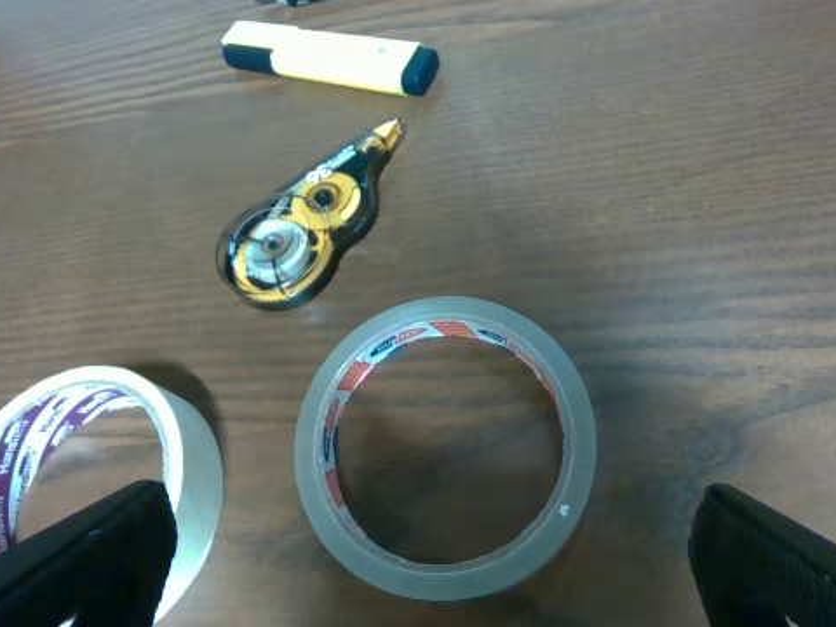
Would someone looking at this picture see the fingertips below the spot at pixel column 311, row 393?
yep
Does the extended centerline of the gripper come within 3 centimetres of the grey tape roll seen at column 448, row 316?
yep
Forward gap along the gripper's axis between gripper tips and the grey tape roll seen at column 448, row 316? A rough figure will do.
4 inches
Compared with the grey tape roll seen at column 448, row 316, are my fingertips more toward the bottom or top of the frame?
bottom
